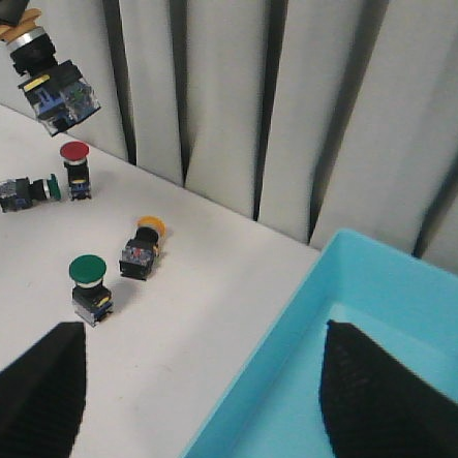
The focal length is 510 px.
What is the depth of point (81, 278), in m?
0.521
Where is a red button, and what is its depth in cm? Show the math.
Pixel: (74, 150)
Opposite edges: (60, 150), (88, 150)
Size in pixels = 88 − 60 = 28 px
Real size ≈ 3.7 cm
Depth = focal length × real size / size in pixels = 510 × 3.7 / 28 = 67.4 cm
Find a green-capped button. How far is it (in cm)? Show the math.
Pixel: (88, 268)
Opposite edges: (69, 269), (105, 269)
Size in pixels = 105 − 69 = 36 px
Real size ≈ 3.7 cm
Depth = focal length × real size / size in pixels = 510 × 3.7 / 36 = 52.4 cm
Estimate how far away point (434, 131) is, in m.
0.482
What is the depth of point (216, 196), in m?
0.723
